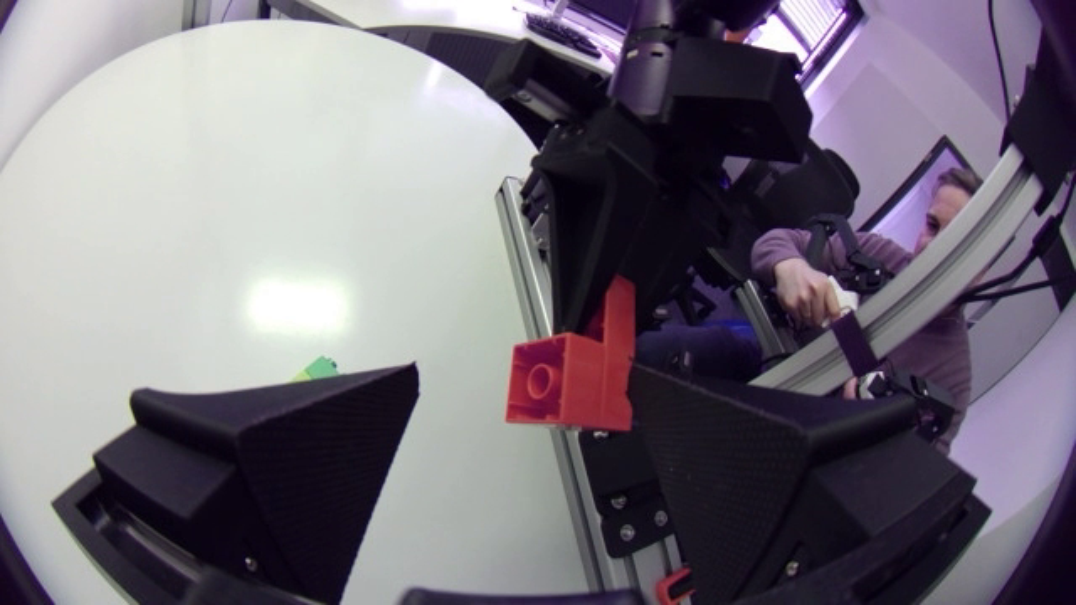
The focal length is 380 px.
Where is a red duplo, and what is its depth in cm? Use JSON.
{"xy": [564, 373], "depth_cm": 12.7}
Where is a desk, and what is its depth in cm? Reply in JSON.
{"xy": [253, 168], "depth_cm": 35.0}
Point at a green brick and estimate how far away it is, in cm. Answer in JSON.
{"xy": [316, 365], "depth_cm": 24.5}
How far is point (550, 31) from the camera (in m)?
1.239
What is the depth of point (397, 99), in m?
0.551
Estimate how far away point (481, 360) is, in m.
0.347
